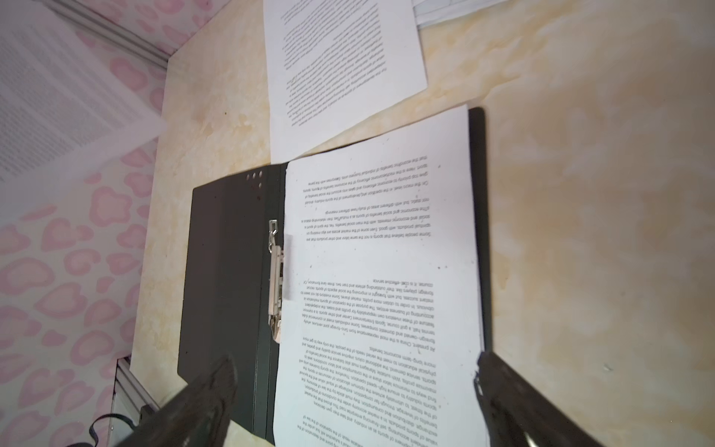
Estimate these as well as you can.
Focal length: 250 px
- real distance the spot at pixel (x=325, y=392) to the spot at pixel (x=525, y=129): 26.7 centimeters
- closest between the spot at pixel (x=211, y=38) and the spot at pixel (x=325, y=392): the spot at pixel (x=325, y=392)
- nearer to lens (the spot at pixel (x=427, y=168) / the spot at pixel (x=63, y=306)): the spot at pixel (x=427, y=168)
